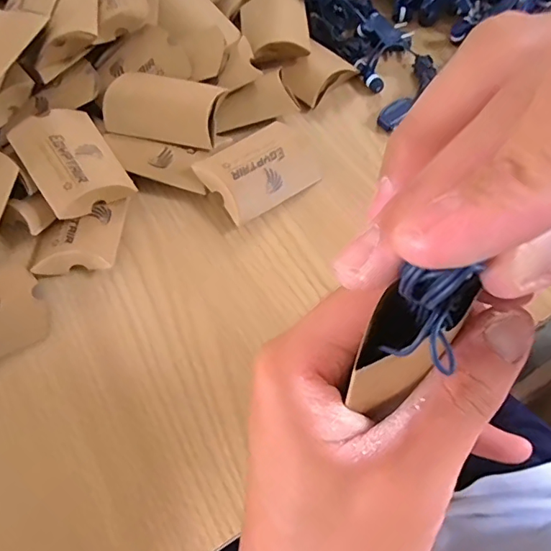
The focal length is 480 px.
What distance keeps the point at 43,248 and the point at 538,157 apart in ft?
1.03

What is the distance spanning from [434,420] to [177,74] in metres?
0.33

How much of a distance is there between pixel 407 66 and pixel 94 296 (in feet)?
1.05

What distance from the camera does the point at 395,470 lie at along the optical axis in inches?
4.94

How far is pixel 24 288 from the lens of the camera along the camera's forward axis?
308 millimetres

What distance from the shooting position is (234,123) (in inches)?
14.57

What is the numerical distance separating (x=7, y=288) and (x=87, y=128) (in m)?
0.13

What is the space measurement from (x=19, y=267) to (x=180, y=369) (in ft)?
0.42

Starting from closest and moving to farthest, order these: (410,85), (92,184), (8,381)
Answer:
1. (8,381)
2. (92,184)
3. (410,85)

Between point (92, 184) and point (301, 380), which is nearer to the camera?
point (301, 380)

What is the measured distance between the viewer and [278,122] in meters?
0.37

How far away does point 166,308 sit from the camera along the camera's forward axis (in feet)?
1.03

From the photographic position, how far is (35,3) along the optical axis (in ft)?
1.23

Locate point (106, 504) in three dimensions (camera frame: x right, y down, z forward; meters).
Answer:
(-0.093, 0.126, 0.263)

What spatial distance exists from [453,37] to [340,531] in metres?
0.43

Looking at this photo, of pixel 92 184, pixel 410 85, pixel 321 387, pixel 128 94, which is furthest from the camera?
pixel 410 85

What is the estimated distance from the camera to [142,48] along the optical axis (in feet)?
1.23

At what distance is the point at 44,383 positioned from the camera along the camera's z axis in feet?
0.95

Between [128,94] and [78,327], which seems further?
[128,94]

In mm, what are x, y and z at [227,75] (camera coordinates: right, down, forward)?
(-38, -157, 377)

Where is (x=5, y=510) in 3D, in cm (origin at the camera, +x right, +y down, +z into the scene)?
(-14.7, 12.8, 26.1)

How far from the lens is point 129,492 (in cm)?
26.5
